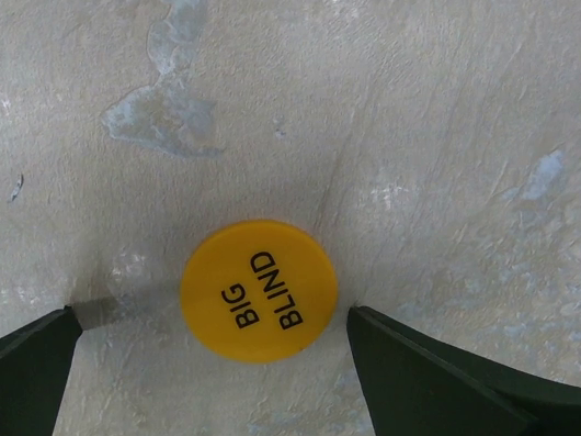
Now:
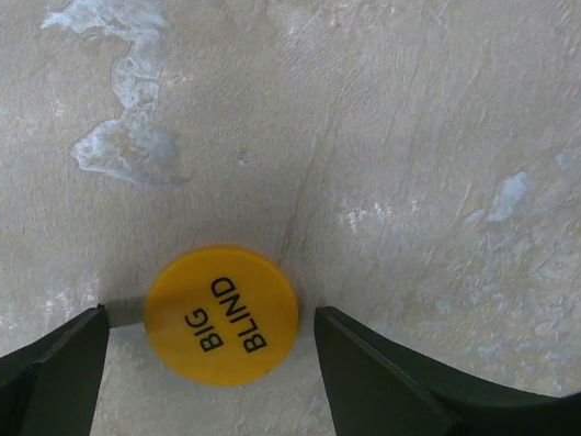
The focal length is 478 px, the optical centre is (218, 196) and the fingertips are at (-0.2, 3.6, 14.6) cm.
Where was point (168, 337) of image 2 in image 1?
[203, 312]
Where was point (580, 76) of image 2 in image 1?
out of view
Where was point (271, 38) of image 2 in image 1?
[314, 6]
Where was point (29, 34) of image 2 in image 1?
out of view
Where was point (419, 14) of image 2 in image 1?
out of view
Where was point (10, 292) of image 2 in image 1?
[32, 265]
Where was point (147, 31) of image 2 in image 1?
out of view
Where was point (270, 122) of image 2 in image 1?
[309, 93]
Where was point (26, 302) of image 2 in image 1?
[49, 275]
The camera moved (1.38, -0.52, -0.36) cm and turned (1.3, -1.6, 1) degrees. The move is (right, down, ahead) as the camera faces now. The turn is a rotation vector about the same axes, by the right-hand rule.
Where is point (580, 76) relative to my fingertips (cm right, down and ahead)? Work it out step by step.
In image 1: out of view, so can't triangulate
Depth by eye ≈ 13.1 cm
Right of the camera ≈ 10.1 cm
Down from the camera ≈ -3.4 cm
Offset = (right, down, depth) − fingertips = (10.1, -3.4, 13.1) − (-0.2, 3.6, 14.6) = (10.3, -7.0, -1.5) cm
Would the fingertips close on that exact spot? no
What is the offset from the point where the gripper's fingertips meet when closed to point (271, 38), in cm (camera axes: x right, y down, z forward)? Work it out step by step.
In image 1: (314, 6)
Lens distortion: small
With the camera's turn undone = (314, 6) rotated by (-1.3, 1.6, -1) degrees = (324, 16)
Shift in x = 324 − 271 = 53 px
Pixels from centre = 324 − 218 = 106 px
Depth = (focal length × move right − pixels from centre × move ahead) ÷ shift = (478 × 1.38 − 106 × (-0.36)) ÷ 53 = (659.64 − (-38.16)) ÷ 53 = 697.8 ÷ 53 = 13.2 cm
Right of the camera = (x − centre x) × depth ÷ focal length = (271 − 218) × 13.2 ÷ 478 = 1.5 cm
Down from the camera = (y − centre y) × depth ÷ focal length = (38 − 196) × 13.2 ÷ 478 = -4.4 cm
Offset = (right, down, depth) − fingertips = (1.5, -4.4, 13.2) − (-0.2, 3.6, 14.6) = (1.7, -8.0, -1.4) cm
Would the fingertips close on that exact spot? no
